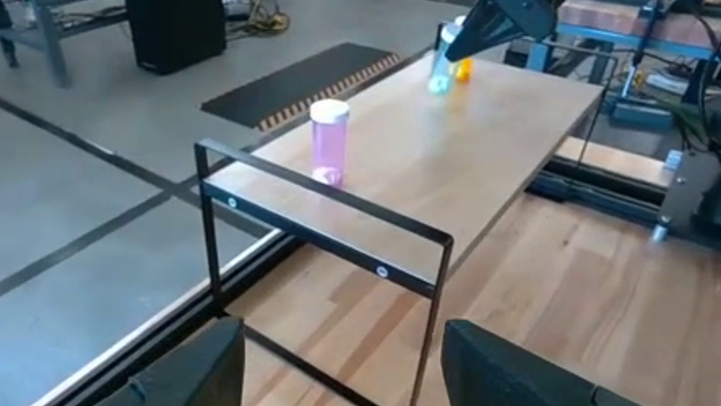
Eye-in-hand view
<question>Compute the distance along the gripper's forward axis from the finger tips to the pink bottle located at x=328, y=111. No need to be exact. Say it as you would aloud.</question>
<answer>Twenty-eight centimetres</answer>
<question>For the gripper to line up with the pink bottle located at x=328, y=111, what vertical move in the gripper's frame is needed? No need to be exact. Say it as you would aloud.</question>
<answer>Two centimetres up</answer>
